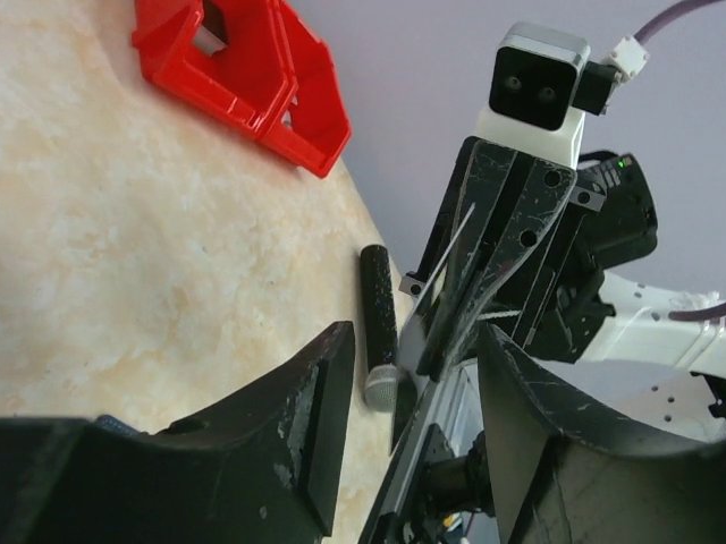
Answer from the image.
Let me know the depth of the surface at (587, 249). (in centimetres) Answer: About 31.8 cm.
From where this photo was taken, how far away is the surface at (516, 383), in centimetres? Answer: About 9.1 cm.
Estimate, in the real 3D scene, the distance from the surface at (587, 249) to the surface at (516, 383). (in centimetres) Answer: About 26.1 cm.
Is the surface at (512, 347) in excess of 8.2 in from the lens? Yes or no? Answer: No.
